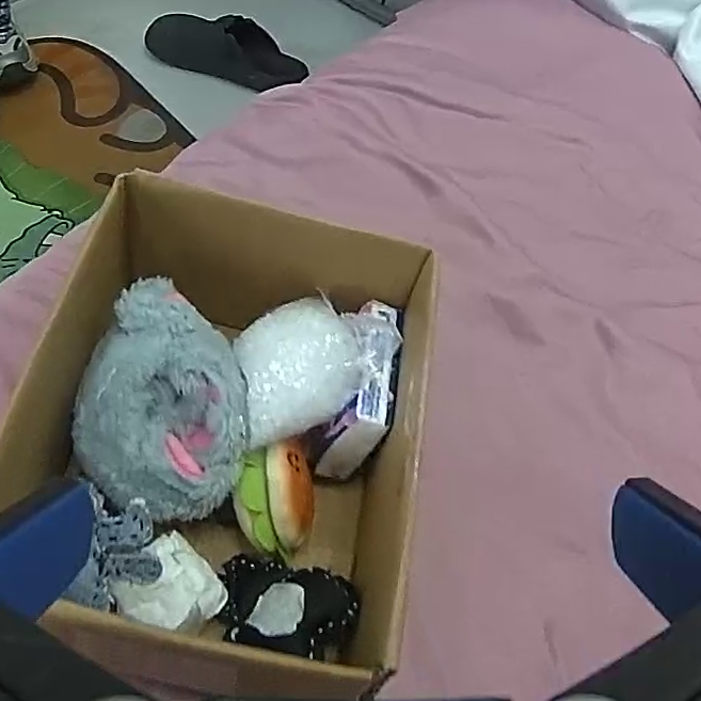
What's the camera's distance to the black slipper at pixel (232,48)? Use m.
Approx. 1.256 m
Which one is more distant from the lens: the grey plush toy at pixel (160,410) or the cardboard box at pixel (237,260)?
The cardboard box
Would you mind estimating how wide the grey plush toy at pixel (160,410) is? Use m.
Approx. 0.074 m
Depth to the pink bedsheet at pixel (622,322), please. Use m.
Approx. 0.480 m
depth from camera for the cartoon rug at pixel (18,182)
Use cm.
Approx. 106.5 cm
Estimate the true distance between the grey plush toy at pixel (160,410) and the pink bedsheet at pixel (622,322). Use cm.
Approx. 29.3 cm
